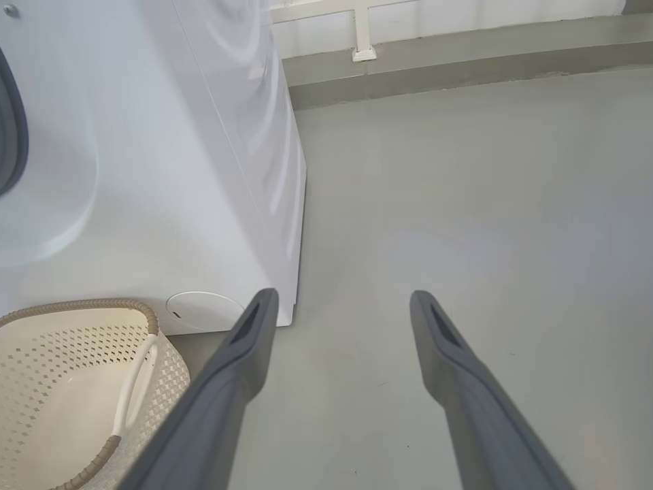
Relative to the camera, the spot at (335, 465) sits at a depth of 38 centimeters.
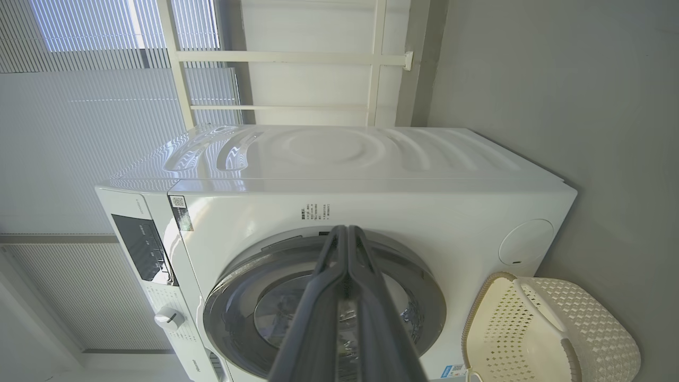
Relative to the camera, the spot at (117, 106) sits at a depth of 128 centimeters.
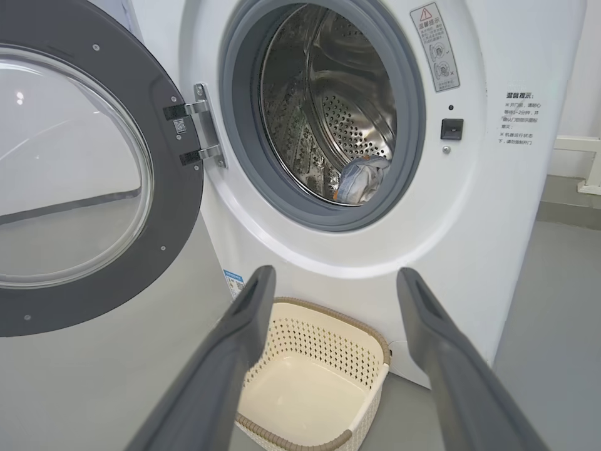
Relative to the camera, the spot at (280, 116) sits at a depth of 64 centimeters.
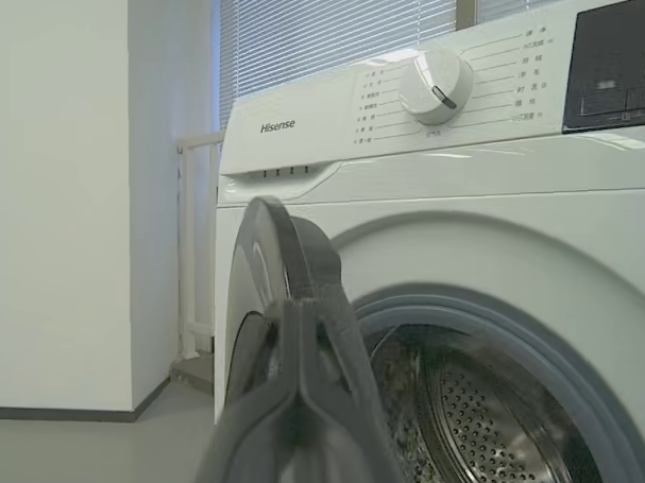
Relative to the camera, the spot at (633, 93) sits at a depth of 32 centimeters.
